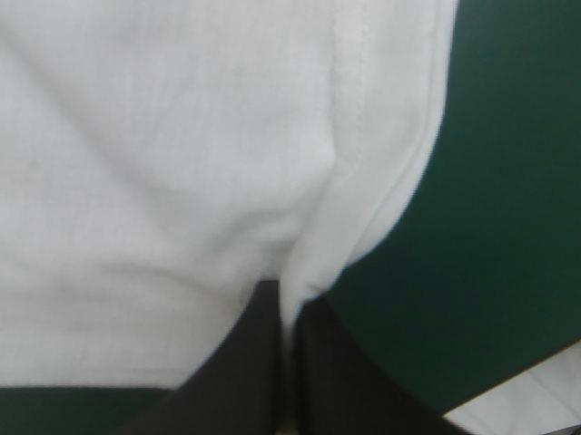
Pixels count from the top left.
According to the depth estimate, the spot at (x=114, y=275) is 118 mm from the camera.
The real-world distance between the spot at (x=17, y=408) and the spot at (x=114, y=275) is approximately 55 mm.
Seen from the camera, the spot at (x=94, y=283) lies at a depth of 118 mm.
